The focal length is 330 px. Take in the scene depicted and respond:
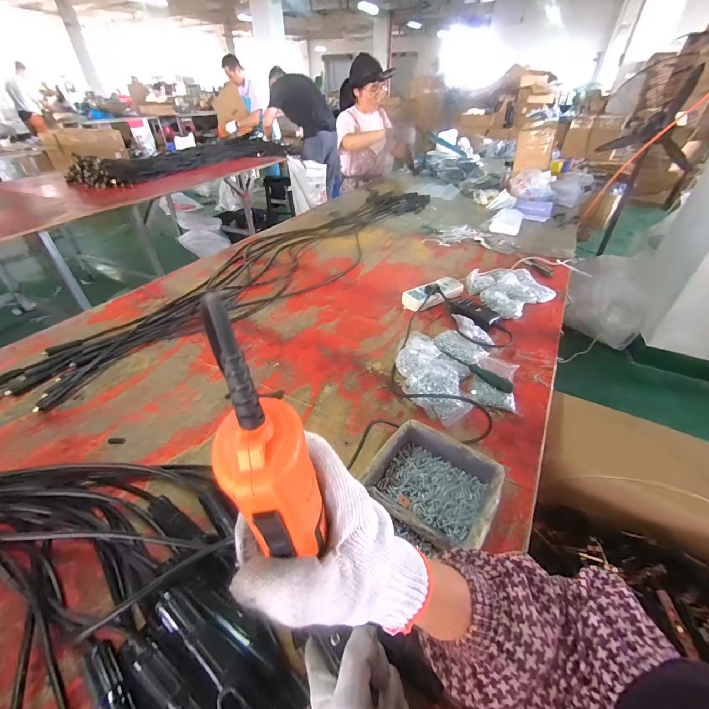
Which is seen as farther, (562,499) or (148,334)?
(148,334)

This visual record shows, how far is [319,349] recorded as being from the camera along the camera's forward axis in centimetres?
80.2

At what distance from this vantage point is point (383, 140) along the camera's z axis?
6.650 ft

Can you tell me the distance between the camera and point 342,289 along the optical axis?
107.0 centimetres

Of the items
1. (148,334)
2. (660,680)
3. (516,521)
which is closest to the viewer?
(660,680)

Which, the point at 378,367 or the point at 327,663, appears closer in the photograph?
the point at 327,663

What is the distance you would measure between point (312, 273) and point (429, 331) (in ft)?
1.702

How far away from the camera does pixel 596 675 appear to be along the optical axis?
0.229 m

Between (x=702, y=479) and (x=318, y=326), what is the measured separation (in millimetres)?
871

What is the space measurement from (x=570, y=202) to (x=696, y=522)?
1.826 meters

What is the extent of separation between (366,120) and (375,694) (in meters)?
2.505

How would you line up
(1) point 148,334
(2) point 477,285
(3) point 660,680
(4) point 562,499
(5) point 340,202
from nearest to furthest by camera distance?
(3) point 660,680, (4) point 562,499, (1) point 148,334, (2) point 477,285, (5) point 340,202

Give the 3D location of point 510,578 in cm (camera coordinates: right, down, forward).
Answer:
(12.2, 17.5, 25.9)

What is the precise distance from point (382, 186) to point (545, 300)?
1666mm

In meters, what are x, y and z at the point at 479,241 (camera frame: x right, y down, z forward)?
(0.511, -0.461, 1.352)

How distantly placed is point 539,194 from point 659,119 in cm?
103.0

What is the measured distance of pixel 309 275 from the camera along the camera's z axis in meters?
1.176

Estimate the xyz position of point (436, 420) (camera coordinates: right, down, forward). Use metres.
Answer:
(0.161, 0.129, 0.646)

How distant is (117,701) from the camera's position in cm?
32.5

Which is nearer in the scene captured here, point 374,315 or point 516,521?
point 516,521

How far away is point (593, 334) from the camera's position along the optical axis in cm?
207.4

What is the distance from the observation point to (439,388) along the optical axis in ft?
2.194

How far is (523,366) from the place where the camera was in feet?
2.546
